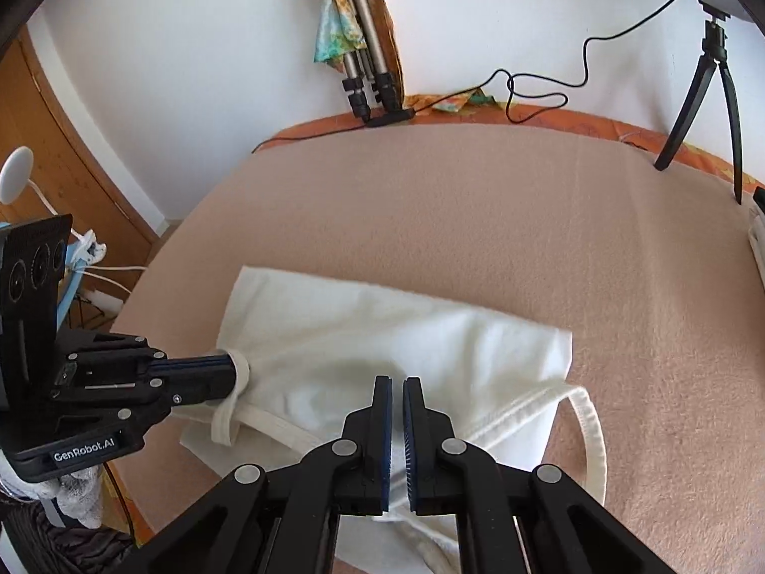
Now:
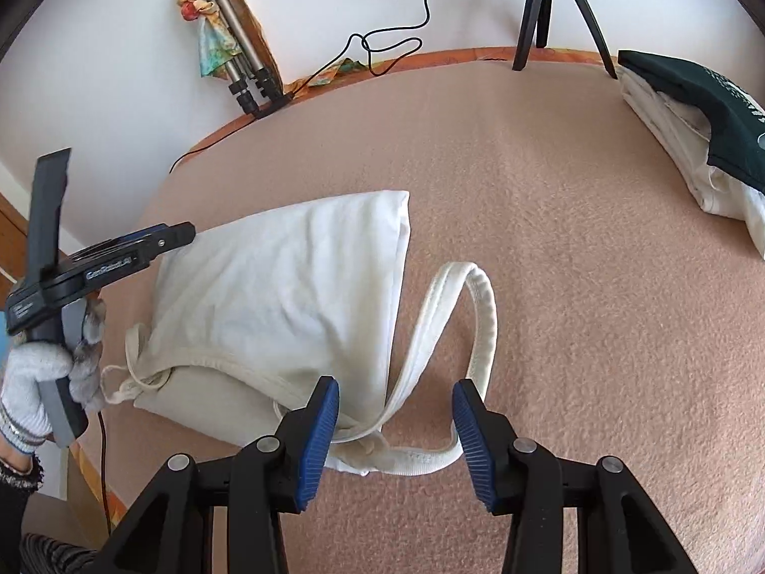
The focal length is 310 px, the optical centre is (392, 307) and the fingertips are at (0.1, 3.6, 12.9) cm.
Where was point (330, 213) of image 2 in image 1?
[497, 338]
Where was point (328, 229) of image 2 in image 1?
[493, 358]
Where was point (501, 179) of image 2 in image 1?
[648, 332]
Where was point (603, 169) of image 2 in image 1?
[724, 338]
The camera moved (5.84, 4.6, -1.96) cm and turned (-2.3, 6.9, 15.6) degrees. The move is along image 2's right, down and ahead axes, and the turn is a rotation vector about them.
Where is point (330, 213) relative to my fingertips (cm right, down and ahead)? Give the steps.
Match in image 1: (497, 338)
Lens distortion: small
With the camera's turn undone = (497, 338) rotated by (2.3, -6.9, -15.6) degrees = (460, 301)
Parallax in x = 460 - 330 = 130 px
Pixels from centre = 460 - 392 = 68 px
Depth = (focal length * move right - pixels from centre * move ahead) / parallax = (310 * 5.84 - 68 * (-1.96)) / 130 = (1810.4 - (-133.28)) / 130 = 1943.68 / 130 = 15.0 cm
Right of the camera ≈ -3.1 cm
Down from the camera ≈ -4.7 cm
From the fingertips = (right, down, depth) - fingertips = (-3.1, -4.7, 15.0) - (0.1, 3.6, 12.9) = (-3.2, -8.3, 2.1) cm
If I closed now, would that point be between the fingertips? no
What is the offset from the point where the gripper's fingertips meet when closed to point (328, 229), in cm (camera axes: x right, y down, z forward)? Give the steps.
Match in image 1: (493, 358)
Lens distortion: small
With the camera's turn undone = (493, 358) rotated by (2.3, -6.9, -15.6) degrees = (461, 321)
Parallax in x = 461 - 328 = 133 px
Pixels from centre = 461 - 392 = 69 px
Depth = (focal length * move right - pixels from centre * move ahead) / parallax = (310 * 5.84 - 69 * (-1.96)) / 133 = (1810.4 - (-135.24)) / 133 = 1945.64 / 133 = 14.6 cm
Right of the camera ≈ -3.1 cm
Down from the camera ≈ -3.8 cm
From the fingertips = (right, down, depth) - fingertips = (-3.1, -3.8, 14.6) - (0.1, 3.6, 12.9) = (-3.2, -7.4, 1.7) cm
If I closed now, would that point be between the fingertips? no
